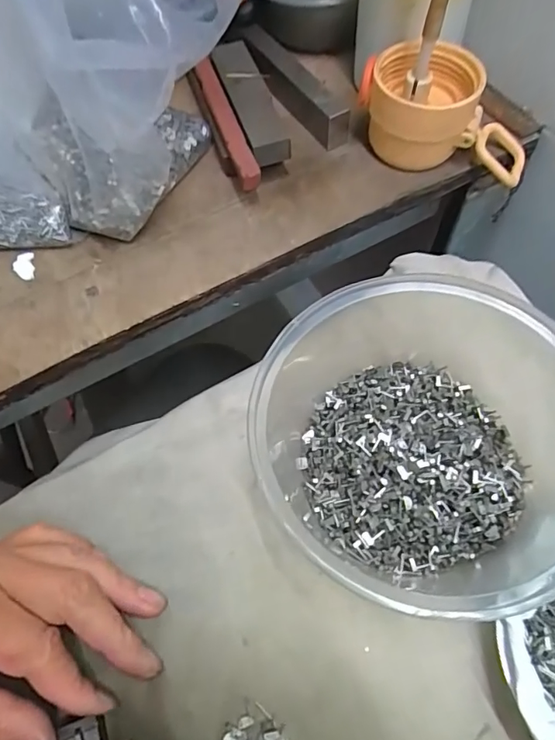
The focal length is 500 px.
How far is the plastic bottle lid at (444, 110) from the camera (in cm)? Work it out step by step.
Opposite edges: (369, 143), (519, 143)
Physical span ~ 9.1 cm
Apparent span = 519 - 369 = 150 px
Distance from the camera = focal length * physical span / apparent span = 500 * 9.1 / 150 = 30.3 cm
